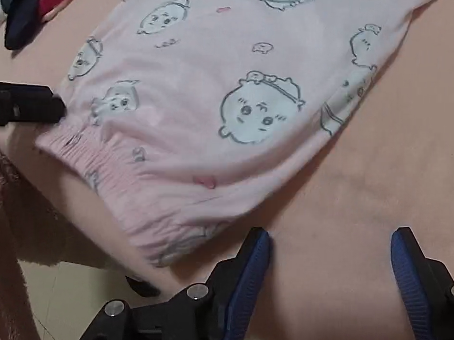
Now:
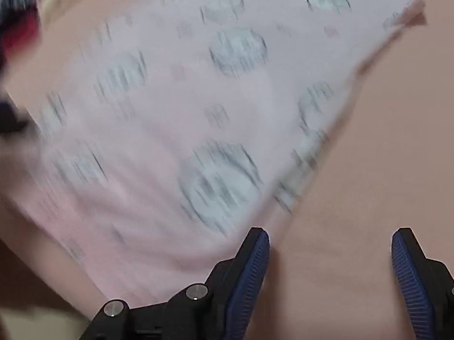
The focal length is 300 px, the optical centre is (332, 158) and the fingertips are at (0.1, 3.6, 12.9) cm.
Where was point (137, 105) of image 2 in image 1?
[179, 40]
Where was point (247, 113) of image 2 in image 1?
[296, 48]
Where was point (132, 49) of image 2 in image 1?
out of view
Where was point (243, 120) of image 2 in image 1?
[291, 54]
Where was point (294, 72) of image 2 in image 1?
[344, 13]
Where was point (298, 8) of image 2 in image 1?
out of view
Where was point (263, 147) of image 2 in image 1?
[312, 78]
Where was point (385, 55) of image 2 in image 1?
[435, 6]
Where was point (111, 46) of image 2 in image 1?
out of view
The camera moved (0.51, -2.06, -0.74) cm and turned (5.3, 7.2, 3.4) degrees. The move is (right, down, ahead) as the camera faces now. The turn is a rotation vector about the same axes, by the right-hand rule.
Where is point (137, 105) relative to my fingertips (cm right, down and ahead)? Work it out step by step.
In image 1: (179, 40)
Lens distortion: too large to triangulate
Depth by eye ≈ 17.0 cm
Right of the camera ≈ -13.3 cm
Down from the camera ≈ -3.6 cm
Offset = (right, down, depth) - fingertips = (-13.3, -3.6, 17.0) - (0.1, 3.6, 12.9) = (-13.4, -7.2, 4.1) cm
Is that point where the fingertips would close? no
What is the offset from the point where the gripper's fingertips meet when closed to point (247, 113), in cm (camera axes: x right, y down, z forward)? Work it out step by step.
In image 1: (296, 48)
Lens distortion: too large to triangulate
Depth by eye ≈ 17.4 cm
Right of the camera ≈ -5.1 cm
Down from the camera ≈ -2.7 cm
Offset = (right, down, depth) - fingertips = (-5.1, -2.7, 17.4) - (0.1, 3.6, 12.9) = (-5.2, -6.3, 4.5) cm
Is that point where the fingertips would close? no
